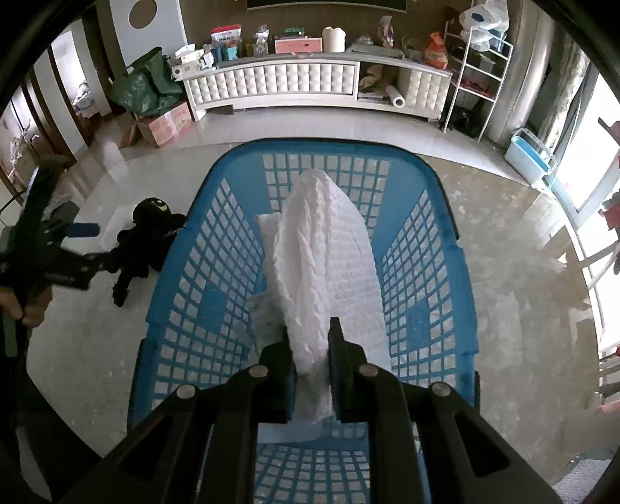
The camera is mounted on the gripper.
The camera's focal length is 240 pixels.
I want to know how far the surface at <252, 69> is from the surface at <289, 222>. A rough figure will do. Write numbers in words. one hundred forty-seven centimetres
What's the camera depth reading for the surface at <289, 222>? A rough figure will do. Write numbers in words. eleven centimetres
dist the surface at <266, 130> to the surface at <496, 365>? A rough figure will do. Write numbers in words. one hundred thirty-six centimetres
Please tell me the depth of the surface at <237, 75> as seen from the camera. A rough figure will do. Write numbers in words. one hundred four centimetres
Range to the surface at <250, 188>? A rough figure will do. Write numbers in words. twenty centimetres
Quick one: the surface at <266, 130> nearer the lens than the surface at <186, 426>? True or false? false
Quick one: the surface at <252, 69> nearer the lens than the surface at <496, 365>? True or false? false
